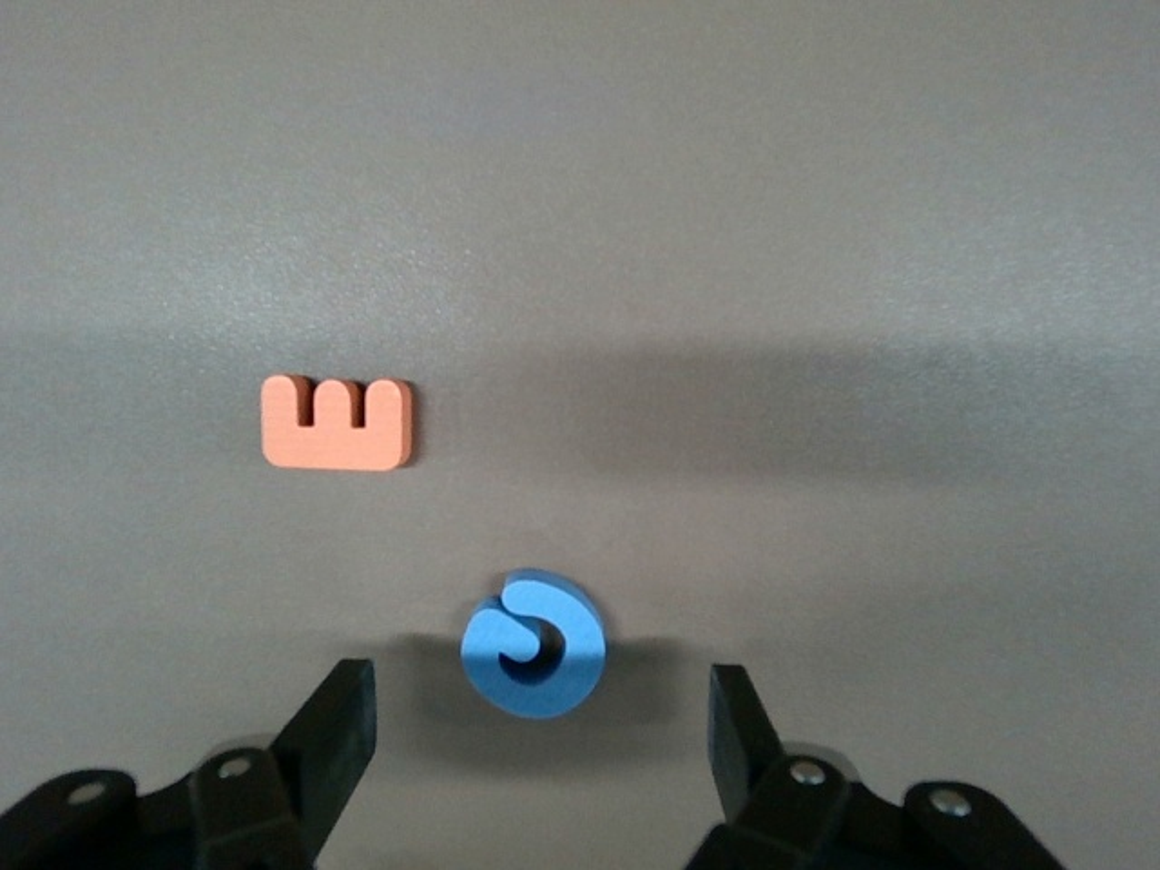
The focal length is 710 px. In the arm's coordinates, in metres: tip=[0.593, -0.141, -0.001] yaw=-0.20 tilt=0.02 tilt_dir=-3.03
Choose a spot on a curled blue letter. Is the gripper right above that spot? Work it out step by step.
Curled blue letter: pixel (530, 680)
Where the gripper would land: (541, 708)
Gap right in the image ≈ -0.003 m
Gap up in the image ≈ 0.008 m
Image right, in the arm's axes = (cos(yaw), sin(yaw)) = (cos(-0.20), sin(-0.20)) = (0.980, -0.199)
Image up, in the arm's axes = (-sin(yaw), cos(yaw)) = (0.199, 0.980)
Move = gap right × image right + gap up × image up = -0.003 × (0.980, -0.199) + 0.008 × (0.199, 0.980) = (-0.001, 0.008) m
New position = tip + move = (0.593, -0.141) + (-0.001, 0.008) = (0.592, -0.133) m
Distance to move = √((-0.001)² + 0.008²) = 0.008 m
Lined up (within 0.02 m)? 0.008 < 0.02, so yes
